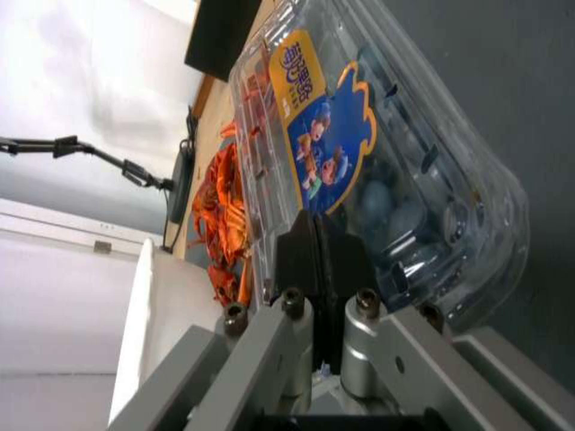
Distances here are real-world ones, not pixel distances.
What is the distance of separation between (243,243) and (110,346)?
97.6cm

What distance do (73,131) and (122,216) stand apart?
1.076 ft

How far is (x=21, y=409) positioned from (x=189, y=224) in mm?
786

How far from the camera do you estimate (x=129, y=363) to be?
42.8 centimetres

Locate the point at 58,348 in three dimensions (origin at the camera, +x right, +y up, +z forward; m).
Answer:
(-0.749, -0.314, 0.920)

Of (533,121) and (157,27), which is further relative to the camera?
(157,27)

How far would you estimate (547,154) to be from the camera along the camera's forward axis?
4.03 inches

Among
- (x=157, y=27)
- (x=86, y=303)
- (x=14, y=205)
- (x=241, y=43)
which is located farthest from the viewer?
(x=86, y=303)

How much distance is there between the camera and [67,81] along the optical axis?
655mm

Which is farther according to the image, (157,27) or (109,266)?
(109,266)

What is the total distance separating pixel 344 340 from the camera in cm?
9.2

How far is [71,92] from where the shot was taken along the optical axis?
2.217 ft

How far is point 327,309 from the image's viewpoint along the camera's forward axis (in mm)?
97

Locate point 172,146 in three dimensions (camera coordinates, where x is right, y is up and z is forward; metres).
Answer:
(-0.344, 0.157, 0.835)

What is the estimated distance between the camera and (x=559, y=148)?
0.10m

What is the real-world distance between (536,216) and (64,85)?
0.86m

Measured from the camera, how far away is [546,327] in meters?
0.10
